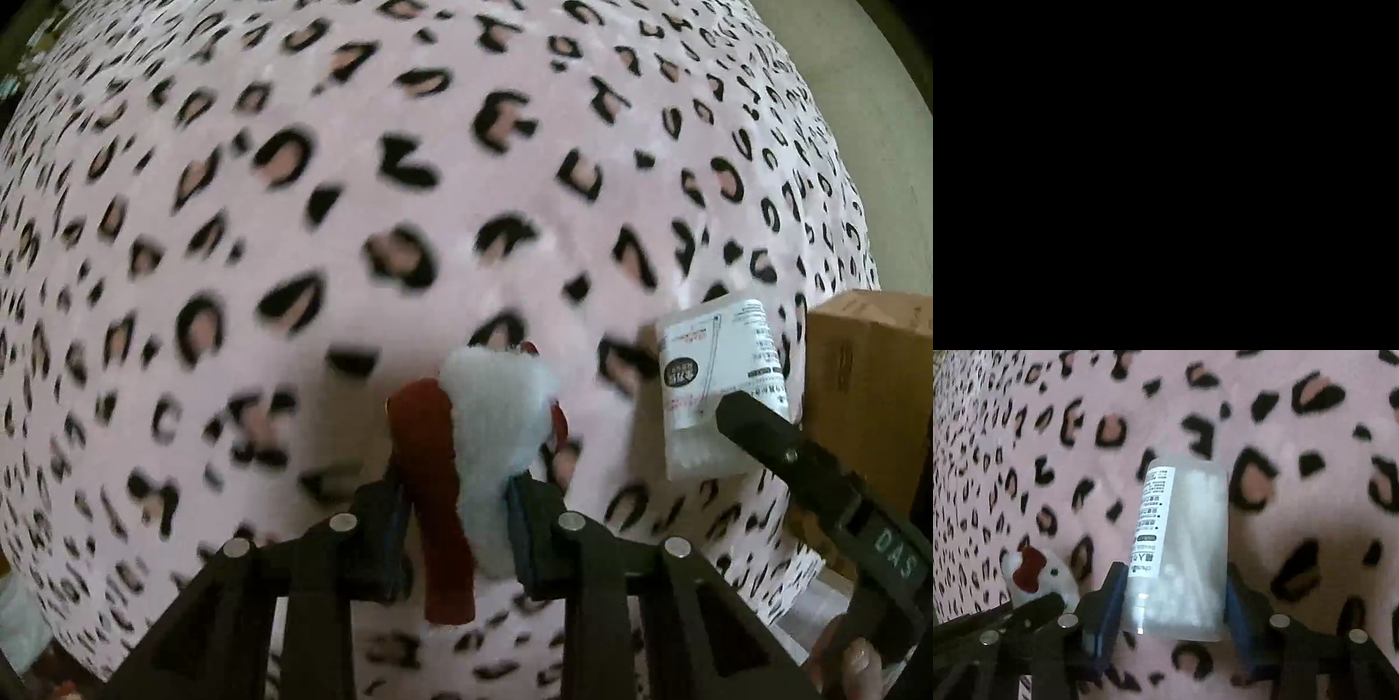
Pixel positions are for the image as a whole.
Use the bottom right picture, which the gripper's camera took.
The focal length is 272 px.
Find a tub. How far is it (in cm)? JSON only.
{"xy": [1182, 545], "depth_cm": 11.2}
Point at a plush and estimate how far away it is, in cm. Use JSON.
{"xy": [1041, 576], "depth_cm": 14.9}
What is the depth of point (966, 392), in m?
0.44
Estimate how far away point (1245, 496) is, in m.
0.16
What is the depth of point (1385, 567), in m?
0.11
